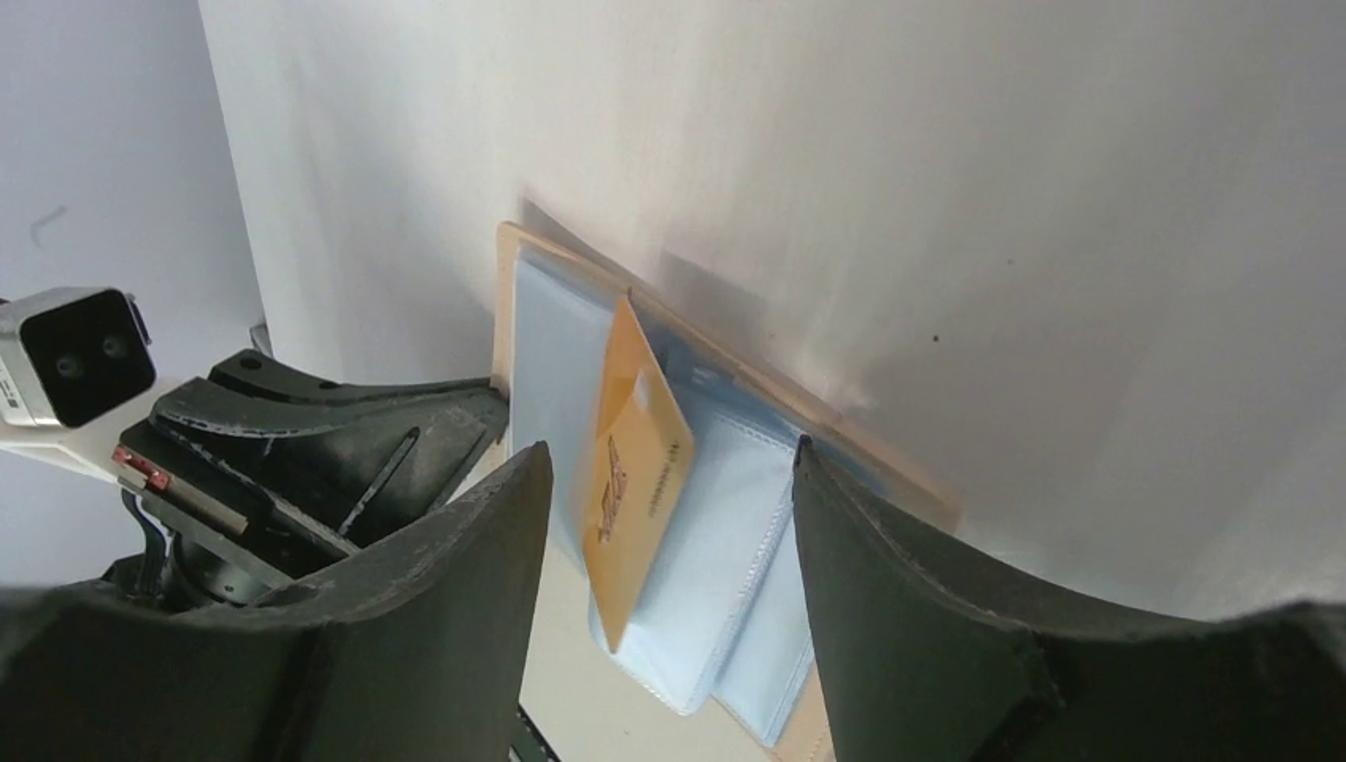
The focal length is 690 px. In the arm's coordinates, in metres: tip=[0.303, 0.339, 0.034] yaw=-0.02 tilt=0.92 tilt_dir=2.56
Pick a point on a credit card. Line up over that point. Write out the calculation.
Credit card: pixel (638, 470)
Spot straight below the gripper: (690, 450)
Error right in the image ≈ -0.015 m
Error up in the image ≈ -0.011 m
Image right, in the arm's axes = (cos(yaw), sin(yaw)) = (cos(-0.02), sin(-0.02)) = (1.000, -0.020)
Image up, in the arm's axes = (-sin(yaw), cos(yaw)) = (0.020, 1.000)
Move = error right × image right + error up × image up = -0.015 × (1.000, -0.020) + (-0.011) × (0.020, 1.000) = (-0.015, -0.011) m
New position = tip + move = (0.303, 0.339) + (-0.015, -0.011) = (0.288, 0.328) m
Distance to move = √((-0.015)² + (-0.011)²) = 0.019 m
Lined up before moving (within 0.02 m)? 0.019 < 0.02, so yes
